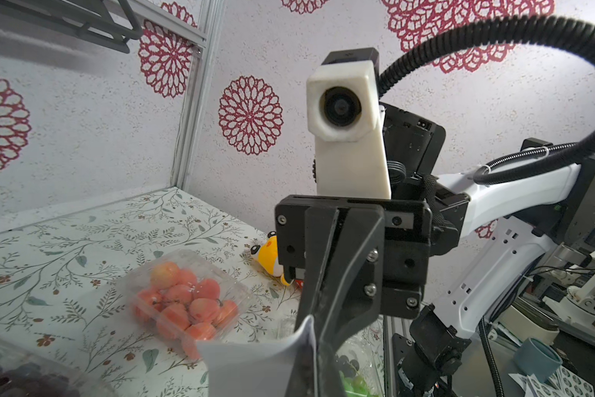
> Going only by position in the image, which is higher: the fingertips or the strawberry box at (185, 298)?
the strawberry box at (185, 298)
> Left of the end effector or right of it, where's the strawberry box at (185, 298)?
left
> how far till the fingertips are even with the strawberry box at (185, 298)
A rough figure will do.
9 inches
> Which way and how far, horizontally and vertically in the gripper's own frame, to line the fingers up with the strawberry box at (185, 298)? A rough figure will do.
left: 8 inches / down: 8 inches
